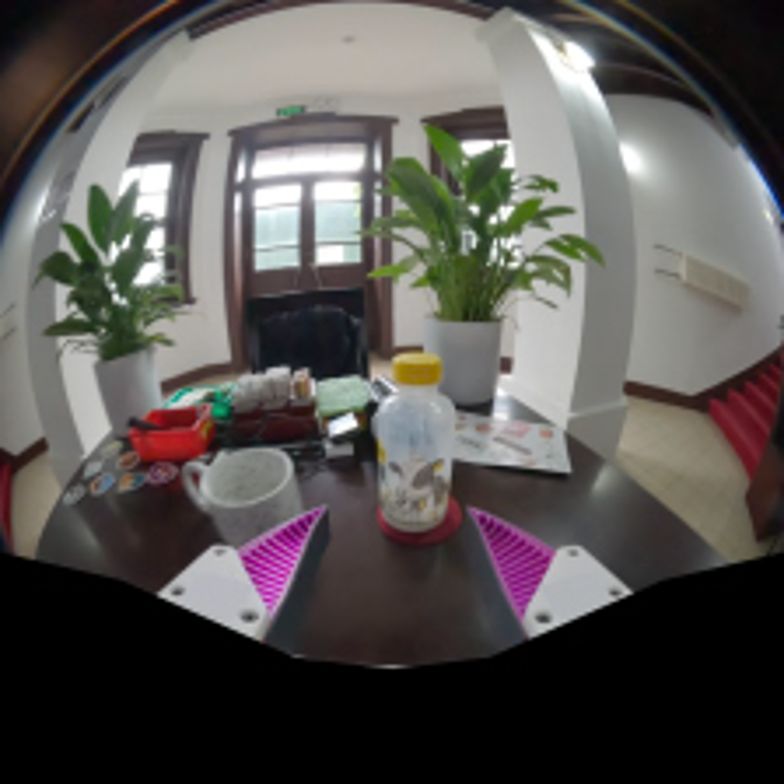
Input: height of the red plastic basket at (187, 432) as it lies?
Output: In this pose, the height of the red plastic basket at (187, 432) is 5.8 cm.
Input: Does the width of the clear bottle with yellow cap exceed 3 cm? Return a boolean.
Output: True
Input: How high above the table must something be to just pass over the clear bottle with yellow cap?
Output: The top of the clear bottle with yellow cap is 16.9 cm above the table.
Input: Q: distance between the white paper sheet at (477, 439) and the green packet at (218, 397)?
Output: In the real scene, the white paper sheet at (477, 439) and the green packet at (218, 397) are separated by 46.1 cm, point to point.
